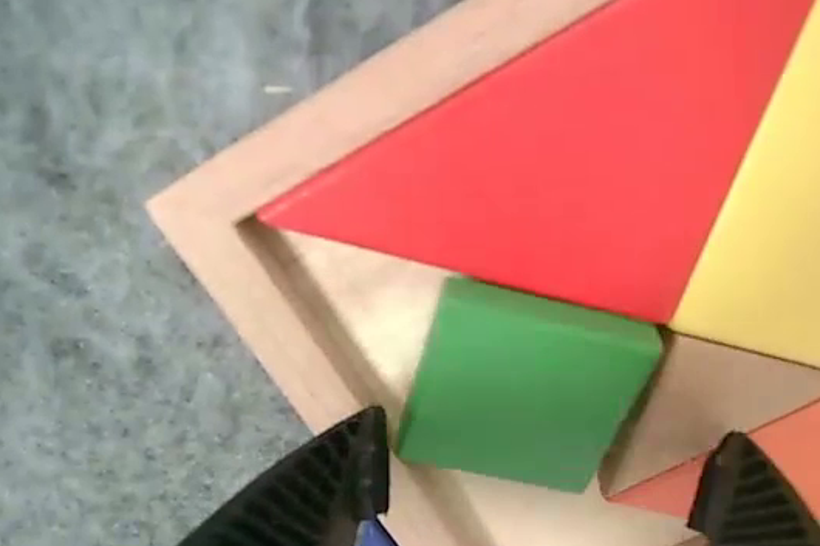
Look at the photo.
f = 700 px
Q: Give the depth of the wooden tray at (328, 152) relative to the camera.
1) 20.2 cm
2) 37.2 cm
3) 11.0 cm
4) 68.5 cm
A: 3)
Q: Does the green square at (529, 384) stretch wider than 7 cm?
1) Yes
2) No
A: 2)
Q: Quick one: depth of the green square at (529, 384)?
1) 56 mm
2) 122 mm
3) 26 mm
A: 2)
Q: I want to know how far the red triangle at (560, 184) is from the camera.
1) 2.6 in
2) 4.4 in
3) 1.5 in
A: 2)
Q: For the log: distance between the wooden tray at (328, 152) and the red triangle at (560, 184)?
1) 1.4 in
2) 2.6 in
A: 1)
